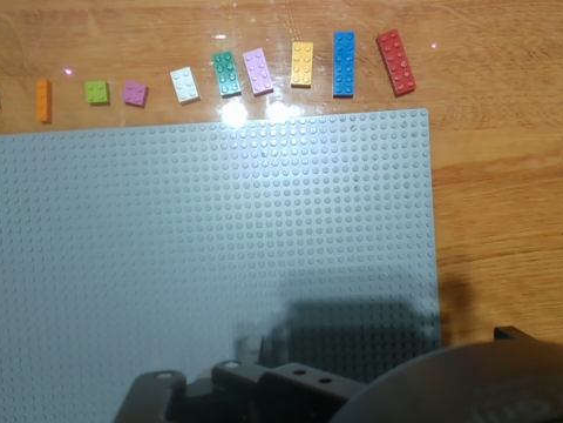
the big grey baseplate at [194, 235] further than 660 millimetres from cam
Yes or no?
no
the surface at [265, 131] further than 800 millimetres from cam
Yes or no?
no
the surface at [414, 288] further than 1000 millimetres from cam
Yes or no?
no
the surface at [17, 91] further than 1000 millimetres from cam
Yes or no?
no
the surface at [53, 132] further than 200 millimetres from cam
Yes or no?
yes
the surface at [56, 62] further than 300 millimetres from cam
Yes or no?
yes
